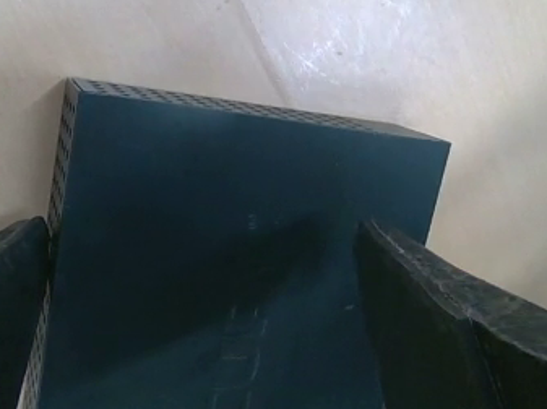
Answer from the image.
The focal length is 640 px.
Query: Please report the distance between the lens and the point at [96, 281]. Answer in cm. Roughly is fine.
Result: 14cm.
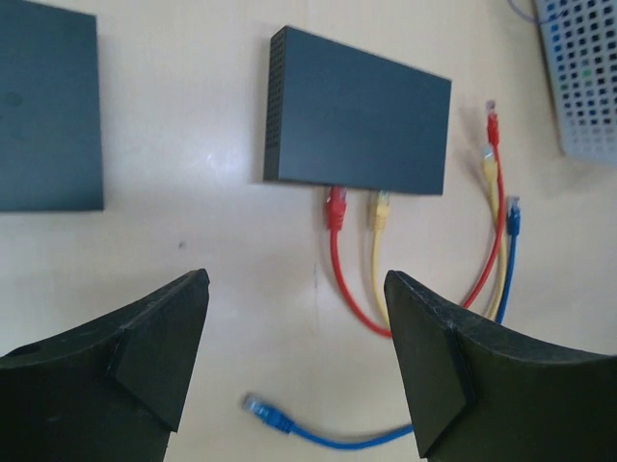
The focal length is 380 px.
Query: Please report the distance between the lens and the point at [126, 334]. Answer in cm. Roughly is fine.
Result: 9cm.
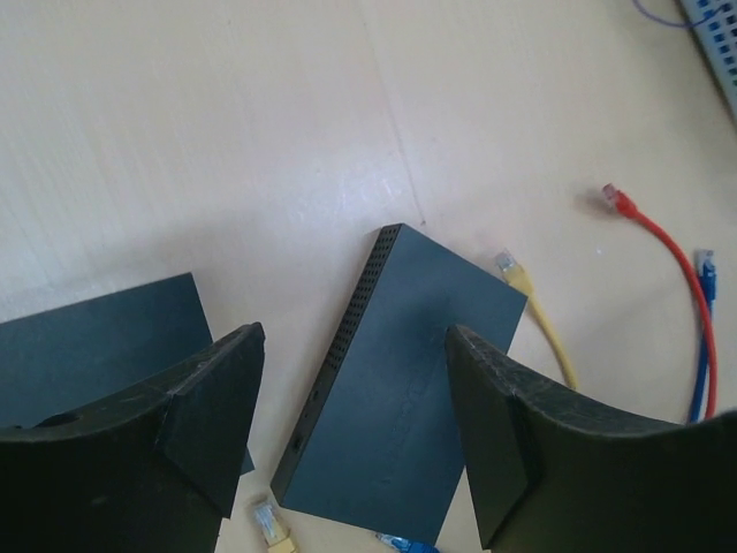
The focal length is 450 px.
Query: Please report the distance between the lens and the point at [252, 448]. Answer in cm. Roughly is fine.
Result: 24cm.
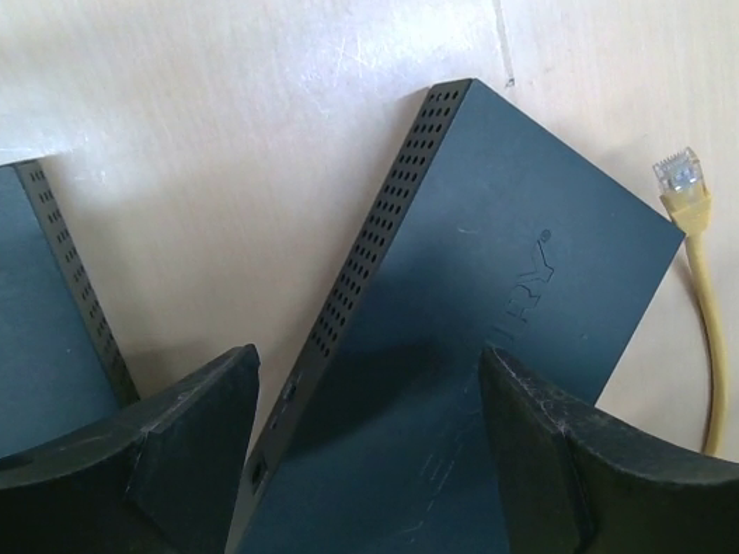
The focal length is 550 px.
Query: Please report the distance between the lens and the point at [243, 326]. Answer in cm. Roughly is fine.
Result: 16cm.
